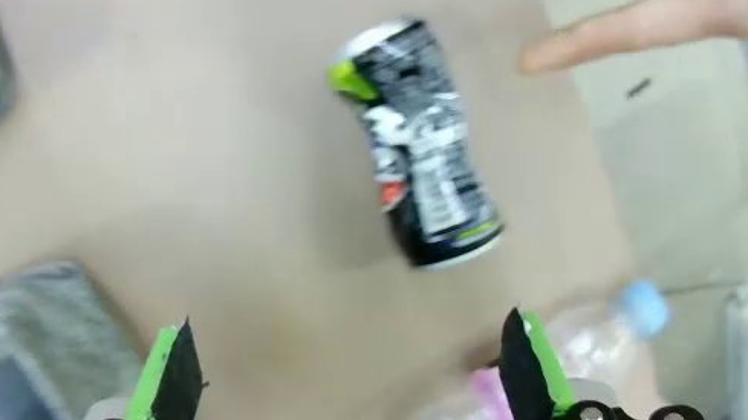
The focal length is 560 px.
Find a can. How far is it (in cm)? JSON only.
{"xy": [390, 72], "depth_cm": 23.2}
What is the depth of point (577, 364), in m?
0.263
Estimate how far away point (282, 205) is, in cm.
27.9
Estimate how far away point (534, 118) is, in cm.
28.4
